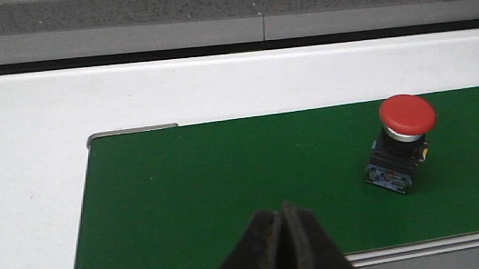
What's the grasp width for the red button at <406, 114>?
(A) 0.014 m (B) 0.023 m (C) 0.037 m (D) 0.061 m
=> C
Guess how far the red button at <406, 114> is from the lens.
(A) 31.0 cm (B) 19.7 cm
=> A
